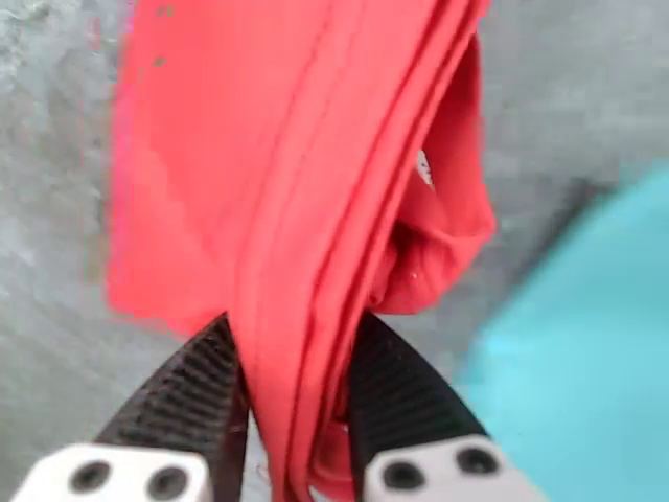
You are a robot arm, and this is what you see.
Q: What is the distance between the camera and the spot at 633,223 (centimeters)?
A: Approximately 19.5 centimeters
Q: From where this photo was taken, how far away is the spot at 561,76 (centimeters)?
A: Approximately 20.8 centimeters
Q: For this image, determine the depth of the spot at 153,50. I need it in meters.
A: Approximately 0.175 meters
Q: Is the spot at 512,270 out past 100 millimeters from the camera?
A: Yes
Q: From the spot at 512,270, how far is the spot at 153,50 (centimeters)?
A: Approximately 17.9 centimeters
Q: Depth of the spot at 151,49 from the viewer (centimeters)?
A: Approximately 17.6 centimeters
